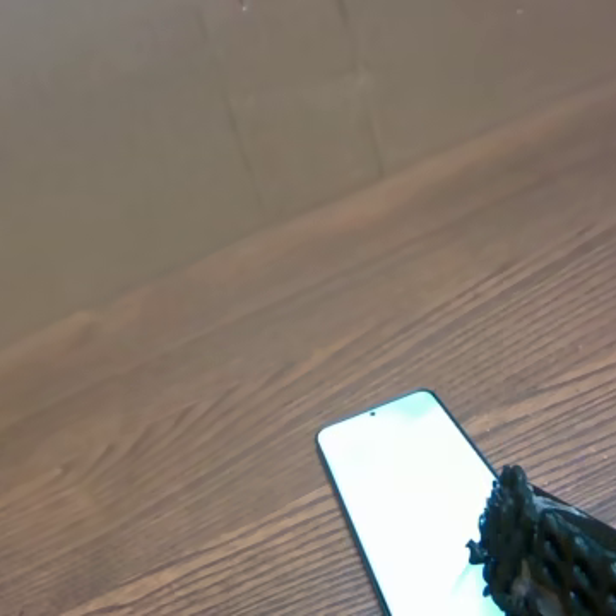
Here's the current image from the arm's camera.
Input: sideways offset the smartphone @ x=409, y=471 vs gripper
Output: Right: 0.096 m
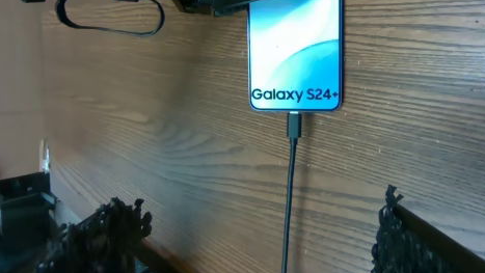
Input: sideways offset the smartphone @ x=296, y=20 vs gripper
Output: Right: 0.027 m
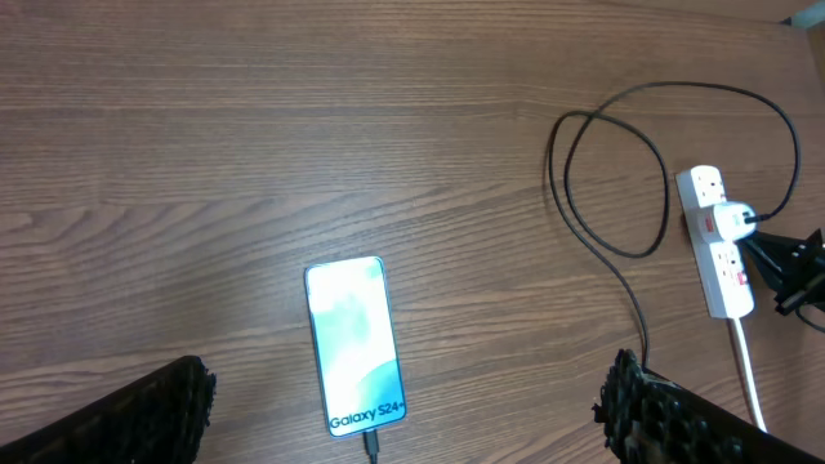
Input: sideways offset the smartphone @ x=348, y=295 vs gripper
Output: Left: 0.062 m
